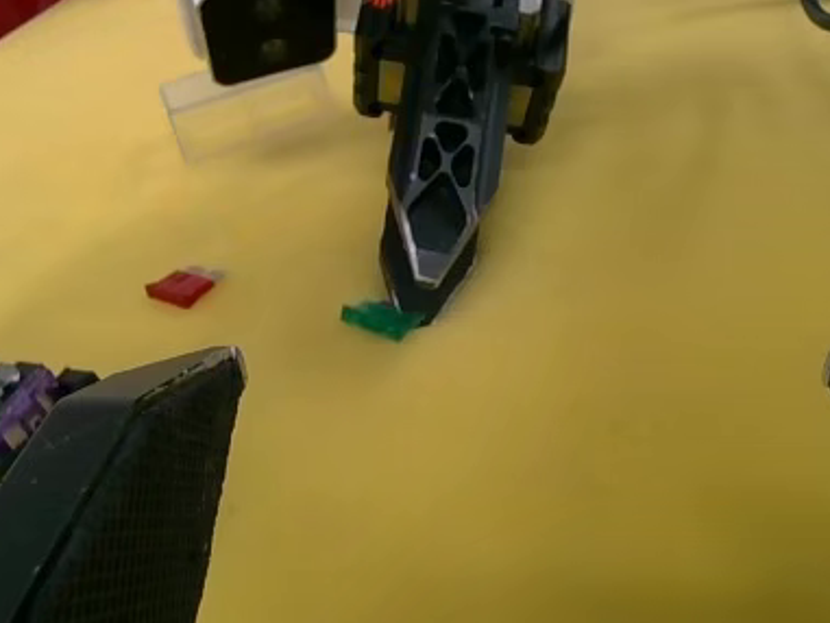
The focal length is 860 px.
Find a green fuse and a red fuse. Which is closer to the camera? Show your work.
Green fuse: at (380, 319), depth: about 23.0 cm
Red fuse: at (181, 288), depth: about 26.1 cm
Depths: 23.0 < 26.1
Answer: green fuse
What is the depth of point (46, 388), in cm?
18.8
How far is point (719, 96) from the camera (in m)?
0.304
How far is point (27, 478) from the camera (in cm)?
6.7
